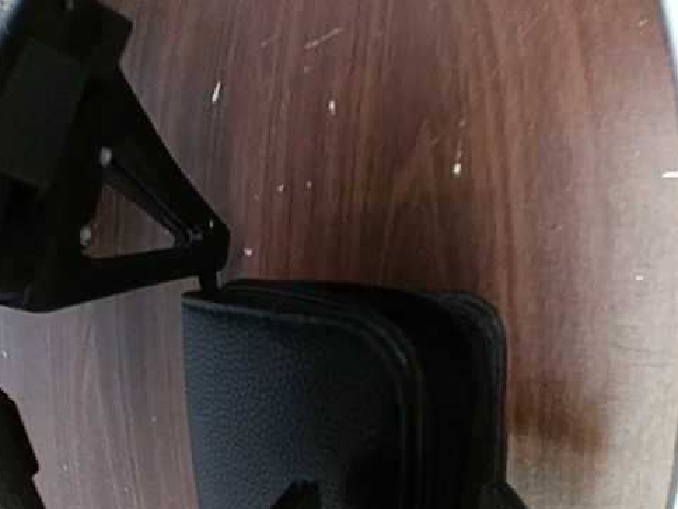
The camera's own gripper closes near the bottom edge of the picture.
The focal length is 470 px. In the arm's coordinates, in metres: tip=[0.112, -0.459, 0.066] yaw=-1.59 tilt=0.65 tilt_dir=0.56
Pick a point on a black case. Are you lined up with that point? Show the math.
Black case: at (314, 401)
Where the gripper would land if lowered straight down: (413, 492)
Gap right in the picture ≈ -0.027 m
Gap up in the picture ≈ 0.019 m
Picture right, in the arm's axes = (cos(yaw), sin(yaw)) = (cos(-1.59), sin(-1.59)) = (-0.019, -1.000)
Picture up, in the arm's axes = (-sin(yaw), cos(yaw)) = (1.000, -0.019)
Move = gap right × picture right + gap up × picture up = -0.027 × (-0.019, -1.000) + 0.019 × (1.000, -0.019) = (0.020, 0.027) m
New position = tip + move = (0.112, -0.459) + (0.020, 0.027) = (0.132, -0.432) m
Distance to move = √(0.020² + 0.027²) = 0.034 m
Lined up (within 0.02 m)? 0.034 ≥ 0.02, so no
